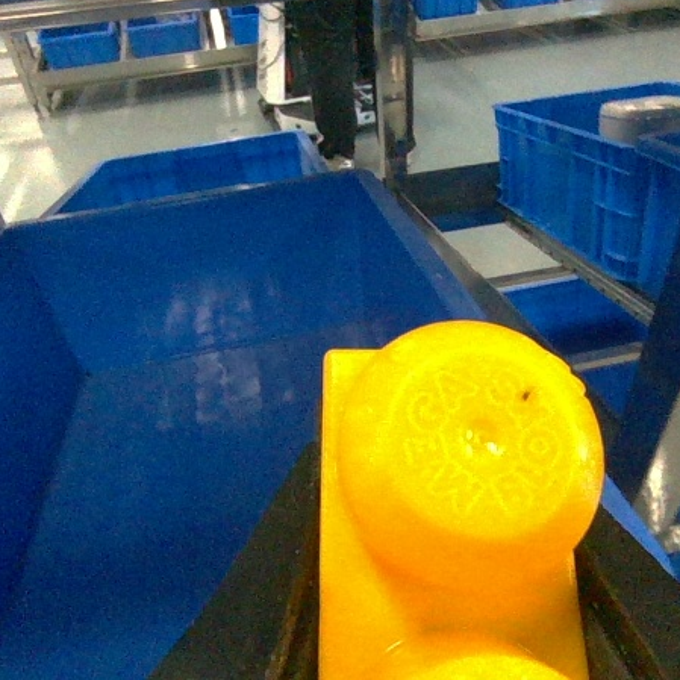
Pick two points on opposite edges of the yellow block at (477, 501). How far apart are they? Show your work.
Actual size ≈ 3.1 cm
Edges: (321, 499), (597, 503)
Size in pixels = √((597 - 321)² + (503 - 499)²) = 276 px
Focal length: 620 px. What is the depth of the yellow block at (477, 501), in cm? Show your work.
Depth = focal length · actual size / size in pixels = 620 · 3.1 / 276 = 7.0 cm
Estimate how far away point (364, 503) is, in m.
0.067
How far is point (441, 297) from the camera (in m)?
0.371
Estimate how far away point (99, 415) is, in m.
0.584
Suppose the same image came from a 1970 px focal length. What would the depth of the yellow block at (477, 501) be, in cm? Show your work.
Depth = focal length · actual size / size in pixels = 1970 · 3.1 / 276 = 22.1 cm
